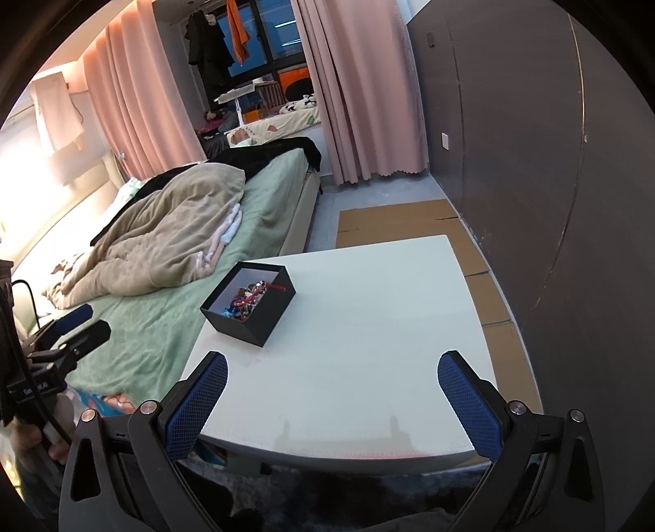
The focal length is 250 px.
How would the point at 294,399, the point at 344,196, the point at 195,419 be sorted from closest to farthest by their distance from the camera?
the point at 195,419 < the point at 294,399 < the point at 344,196

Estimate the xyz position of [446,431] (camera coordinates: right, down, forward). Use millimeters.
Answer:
(118, 153, 205)

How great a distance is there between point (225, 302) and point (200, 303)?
113 millimetres

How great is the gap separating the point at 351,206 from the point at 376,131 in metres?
0.56

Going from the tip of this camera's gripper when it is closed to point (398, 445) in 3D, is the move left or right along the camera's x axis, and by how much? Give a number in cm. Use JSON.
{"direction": "right", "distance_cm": 6.7}

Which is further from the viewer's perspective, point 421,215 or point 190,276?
point 421,215

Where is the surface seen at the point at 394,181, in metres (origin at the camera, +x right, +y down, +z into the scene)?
(0.467, -0.742, 1.721)

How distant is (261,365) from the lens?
1.075 ft

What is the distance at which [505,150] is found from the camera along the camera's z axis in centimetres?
59.5

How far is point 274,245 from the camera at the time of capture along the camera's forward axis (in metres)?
0.81

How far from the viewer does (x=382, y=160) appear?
1606 millimetres

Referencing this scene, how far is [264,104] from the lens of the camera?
77.64 inches

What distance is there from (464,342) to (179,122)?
2211 mm

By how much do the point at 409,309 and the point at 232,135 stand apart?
1.94 m

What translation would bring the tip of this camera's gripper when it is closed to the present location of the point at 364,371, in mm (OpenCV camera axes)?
(40, 72, 160)

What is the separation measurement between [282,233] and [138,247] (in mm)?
535

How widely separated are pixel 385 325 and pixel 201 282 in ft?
1.37

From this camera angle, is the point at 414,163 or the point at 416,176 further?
the point at 416,176

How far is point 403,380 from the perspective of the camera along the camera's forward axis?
267mm

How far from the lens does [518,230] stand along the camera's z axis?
64.1cm

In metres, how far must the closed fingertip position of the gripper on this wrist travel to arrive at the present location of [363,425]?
0.16

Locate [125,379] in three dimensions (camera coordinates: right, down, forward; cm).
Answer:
(-39.4, 18.7, 33.6)

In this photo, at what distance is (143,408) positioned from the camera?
0.06 metres

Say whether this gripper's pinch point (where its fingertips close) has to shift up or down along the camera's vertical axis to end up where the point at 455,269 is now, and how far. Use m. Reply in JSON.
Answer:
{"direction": "up", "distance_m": 0.057}

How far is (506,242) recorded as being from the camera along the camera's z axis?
738 mm

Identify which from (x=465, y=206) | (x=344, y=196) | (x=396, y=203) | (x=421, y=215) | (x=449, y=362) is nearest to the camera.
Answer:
(x=449, y=362)

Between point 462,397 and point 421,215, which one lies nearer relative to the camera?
point 462,397
